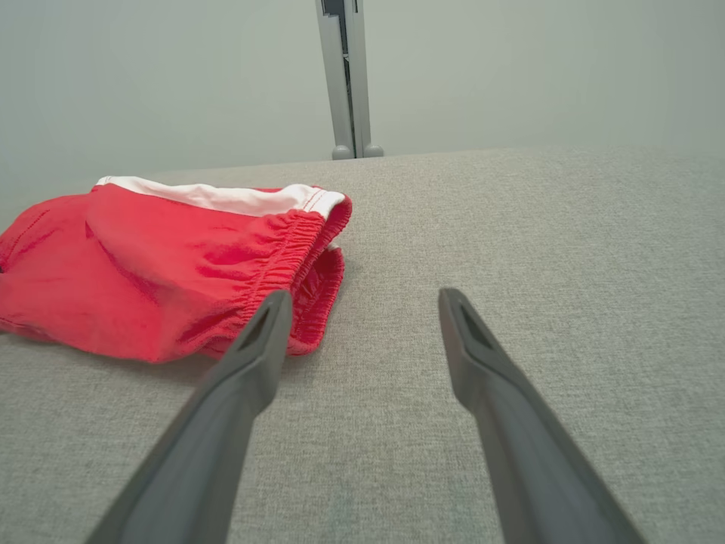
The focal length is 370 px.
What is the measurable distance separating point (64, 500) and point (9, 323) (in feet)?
0.423

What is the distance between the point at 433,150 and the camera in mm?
771

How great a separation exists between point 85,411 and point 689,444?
29.8 cm

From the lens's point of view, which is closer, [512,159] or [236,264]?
[236,264]

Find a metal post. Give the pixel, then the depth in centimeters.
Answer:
(346,75), 69.7 centimeters

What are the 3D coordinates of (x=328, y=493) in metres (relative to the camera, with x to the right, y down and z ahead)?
(-0.015, 0.097, 0.161)

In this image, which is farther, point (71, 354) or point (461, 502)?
point (71, 354)

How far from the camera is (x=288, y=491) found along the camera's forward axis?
162 millimetres

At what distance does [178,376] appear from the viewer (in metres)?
0.205

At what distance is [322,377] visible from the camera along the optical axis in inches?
7.85

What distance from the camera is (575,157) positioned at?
1.257 ft

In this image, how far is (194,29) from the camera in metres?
0.642

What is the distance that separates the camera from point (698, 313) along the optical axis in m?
0.215

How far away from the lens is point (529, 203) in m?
0.313

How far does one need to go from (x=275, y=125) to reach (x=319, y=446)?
70.9cm

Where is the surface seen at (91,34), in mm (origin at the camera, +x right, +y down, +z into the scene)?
(-500, -440, 647)

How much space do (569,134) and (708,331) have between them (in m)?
0.648

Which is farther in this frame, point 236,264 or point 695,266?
point 695,266

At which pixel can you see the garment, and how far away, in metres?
[155,279], 0.199 metres
